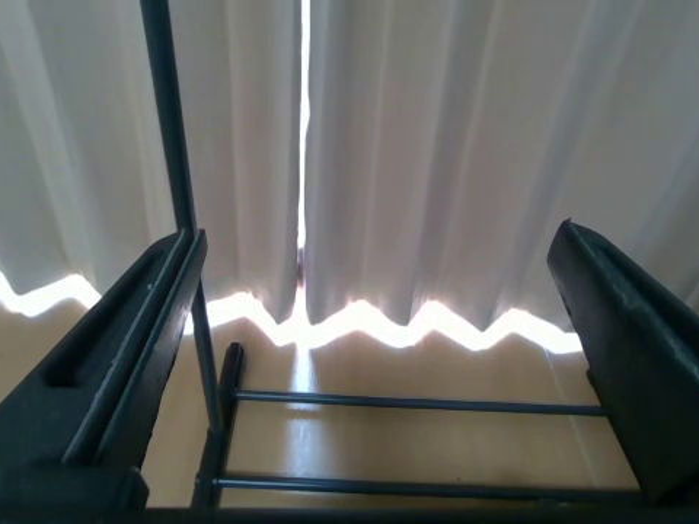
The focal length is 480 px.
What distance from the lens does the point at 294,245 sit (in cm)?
93.9

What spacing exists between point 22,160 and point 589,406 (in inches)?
45.52

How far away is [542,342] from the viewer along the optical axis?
3.396ft

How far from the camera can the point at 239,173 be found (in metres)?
0.855

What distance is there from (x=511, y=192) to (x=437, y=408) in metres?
0.418

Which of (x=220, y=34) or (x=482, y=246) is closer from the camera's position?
(x=220, y=34)

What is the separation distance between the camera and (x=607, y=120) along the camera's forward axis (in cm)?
78.1

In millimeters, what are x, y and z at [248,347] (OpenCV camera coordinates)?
(-210, 175, 973)

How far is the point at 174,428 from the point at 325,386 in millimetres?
283

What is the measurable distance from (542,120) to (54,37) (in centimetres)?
79.1

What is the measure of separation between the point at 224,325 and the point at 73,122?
0.475m

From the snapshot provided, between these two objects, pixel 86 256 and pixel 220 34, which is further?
pixel 86 256

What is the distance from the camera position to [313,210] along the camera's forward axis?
0.882 metres

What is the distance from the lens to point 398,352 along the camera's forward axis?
3.260ft

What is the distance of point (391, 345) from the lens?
1005mm

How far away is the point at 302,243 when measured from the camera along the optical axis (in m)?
0.954

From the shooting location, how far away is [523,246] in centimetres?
92.9

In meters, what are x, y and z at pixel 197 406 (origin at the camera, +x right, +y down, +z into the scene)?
(-0.276, 0.262, 0.850)

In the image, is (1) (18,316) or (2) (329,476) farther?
(1) (18,316)

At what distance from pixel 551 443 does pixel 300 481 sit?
17.62 inches

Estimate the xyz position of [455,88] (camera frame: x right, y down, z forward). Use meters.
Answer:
(0.168, -0.278, 0.758)
